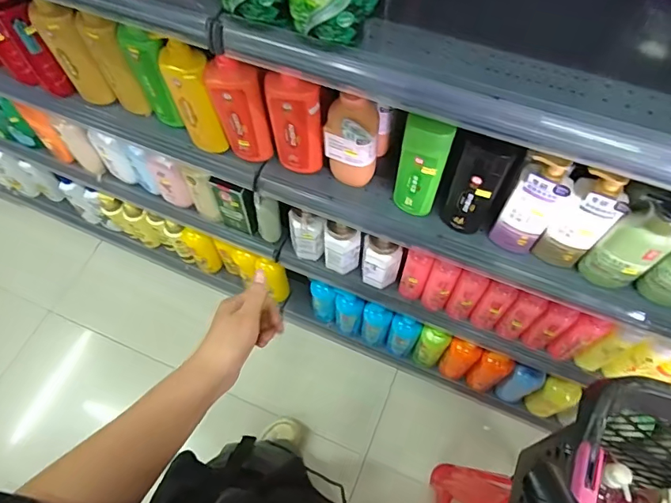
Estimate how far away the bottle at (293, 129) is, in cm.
78.8
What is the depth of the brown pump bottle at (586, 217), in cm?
69.6
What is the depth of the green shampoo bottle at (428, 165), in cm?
75.1
